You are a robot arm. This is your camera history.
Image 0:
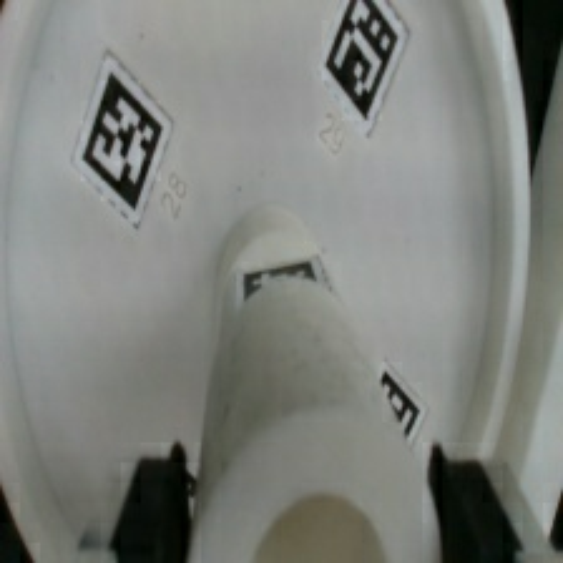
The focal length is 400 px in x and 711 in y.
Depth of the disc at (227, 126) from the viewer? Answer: It's roughly 143mm from the lens.
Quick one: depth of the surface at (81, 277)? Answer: I'd estimate 144mm.
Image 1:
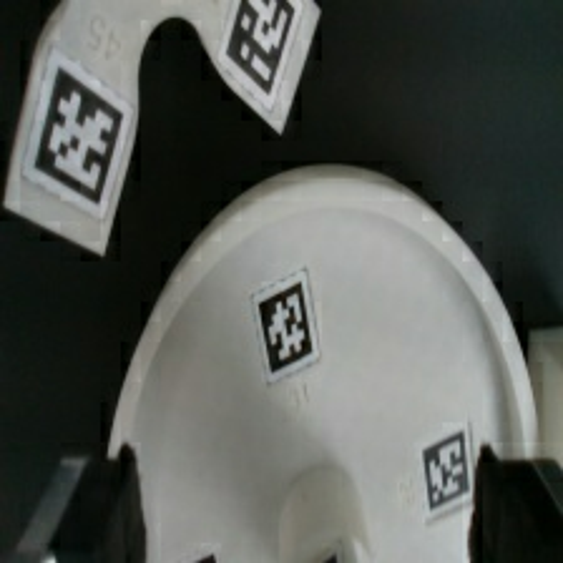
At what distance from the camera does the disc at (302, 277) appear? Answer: Estimated at 173mm.
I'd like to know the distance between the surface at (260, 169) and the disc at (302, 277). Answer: ~32mm
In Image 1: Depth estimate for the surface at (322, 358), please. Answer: Roughly 180mm from the viewpoint.
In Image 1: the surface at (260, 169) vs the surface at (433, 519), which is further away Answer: The surface at (433, 519), by depth.
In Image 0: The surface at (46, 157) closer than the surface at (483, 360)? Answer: Yep.
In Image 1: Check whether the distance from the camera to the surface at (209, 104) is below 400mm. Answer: Yep.
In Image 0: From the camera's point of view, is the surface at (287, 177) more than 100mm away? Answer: Yep.
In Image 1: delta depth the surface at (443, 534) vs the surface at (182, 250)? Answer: Roughly 27mm farther from the camera.
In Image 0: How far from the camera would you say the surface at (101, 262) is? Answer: The surface at (101, 262) sits about 144mm away.
